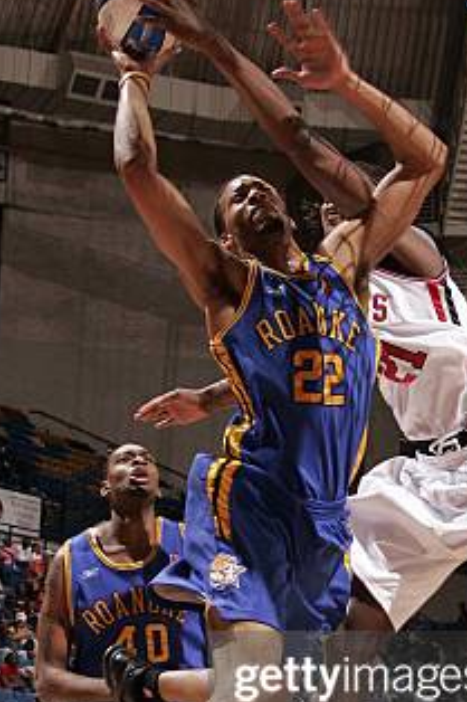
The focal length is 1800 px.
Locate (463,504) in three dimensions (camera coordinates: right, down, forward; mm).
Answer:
(777, 516, 6053)

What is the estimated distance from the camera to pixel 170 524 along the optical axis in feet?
19.9

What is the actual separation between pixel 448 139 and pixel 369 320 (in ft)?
63.6

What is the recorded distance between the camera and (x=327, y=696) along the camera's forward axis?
5.02 meters

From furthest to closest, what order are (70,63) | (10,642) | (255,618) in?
(70,63), (10,642), (255,618)

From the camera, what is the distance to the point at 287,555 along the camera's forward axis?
485cm

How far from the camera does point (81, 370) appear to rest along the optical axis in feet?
83.9

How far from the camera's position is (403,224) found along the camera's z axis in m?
5.42

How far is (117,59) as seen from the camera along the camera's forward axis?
503 cm

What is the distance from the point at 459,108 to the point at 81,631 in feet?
62.4

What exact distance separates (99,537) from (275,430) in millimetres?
1229

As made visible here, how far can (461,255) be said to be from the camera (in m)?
24.8

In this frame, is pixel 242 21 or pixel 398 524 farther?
pixel 242 21

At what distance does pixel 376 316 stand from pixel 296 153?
1.25 meters

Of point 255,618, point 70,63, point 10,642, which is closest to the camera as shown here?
point 255,618

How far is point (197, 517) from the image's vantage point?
508 cm

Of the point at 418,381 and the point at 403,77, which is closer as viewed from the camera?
the point at 418,381

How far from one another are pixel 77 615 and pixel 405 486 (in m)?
1.20

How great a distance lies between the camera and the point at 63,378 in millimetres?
25454

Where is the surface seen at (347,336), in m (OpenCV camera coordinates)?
(0.32, -0.04, 5.08)

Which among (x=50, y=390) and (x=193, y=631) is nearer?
(x=193, y=631)

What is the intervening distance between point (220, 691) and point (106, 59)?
21.1 meters

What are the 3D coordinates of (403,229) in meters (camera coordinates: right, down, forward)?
(0.51, -0.37, 5.45)
